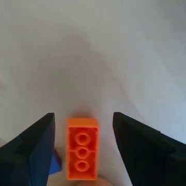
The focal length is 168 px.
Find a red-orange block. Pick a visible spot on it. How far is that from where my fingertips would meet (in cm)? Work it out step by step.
Where the fingertips would meet: pixel (85, 120), depth ≈ 10.9 cm
Red-orange block: pixel (82, 150), depth ≈ 15.3 cm
Ahead = object depth − fingertip depth = 15.3 − 10.9 = 4.4 cm
Right of the fingertips ≈ 0.1 cm
Down from the fingertips ≈ 3.5 cm
Straight-line distance = √(ahead² + right² + down²) = √(4.4² + 0.1² + 3.5²) = 5.6 cm
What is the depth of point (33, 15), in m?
0.14
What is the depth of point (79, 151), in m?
0.15
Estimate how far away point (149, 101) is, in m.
0.16
